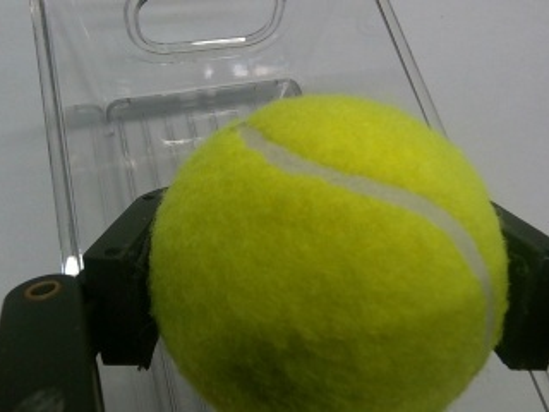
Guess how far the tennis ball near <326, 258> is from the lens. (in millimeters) 46
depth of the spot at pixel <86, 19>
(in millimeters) 183
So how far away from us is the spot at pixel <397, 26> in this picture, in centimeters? 21.7
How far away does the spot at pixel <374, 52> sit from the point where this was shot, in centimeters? 20.8
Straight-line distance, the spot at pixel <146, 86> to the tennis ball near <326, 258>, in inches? 6.2
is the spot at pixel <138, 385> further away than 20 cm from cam No
